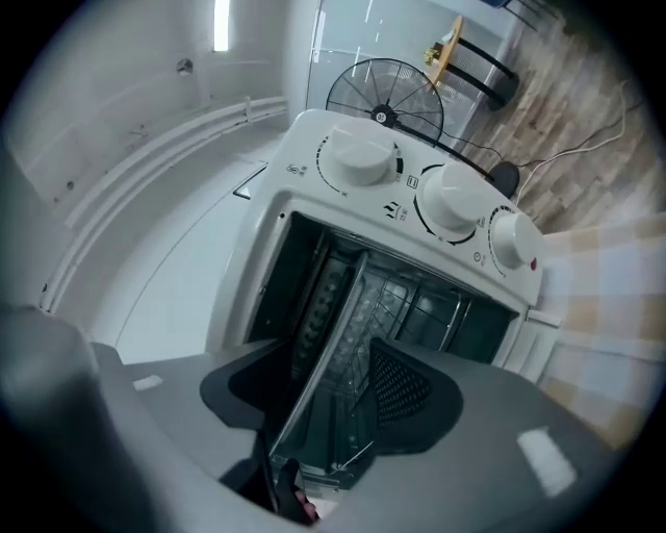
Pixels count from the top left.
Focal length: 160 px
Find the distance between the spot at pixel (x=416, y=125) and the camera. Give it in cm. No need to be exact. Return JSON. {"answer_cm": 77}
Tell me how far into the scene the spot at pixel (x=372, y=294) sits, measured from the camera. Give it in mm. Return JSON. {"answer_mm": 329}
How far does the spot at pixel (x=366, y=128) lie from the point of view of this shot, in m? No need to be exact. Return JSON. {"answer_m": 0.07}
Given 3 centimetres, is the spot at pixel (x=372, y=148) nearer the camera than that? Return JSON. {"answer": false}
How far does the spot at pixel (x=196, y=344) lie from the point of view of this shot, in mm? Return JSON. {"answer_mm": 658}
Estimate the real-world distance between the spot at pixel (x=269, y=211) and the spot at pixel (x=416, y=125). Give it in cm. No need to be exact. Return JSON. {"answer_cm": 127}
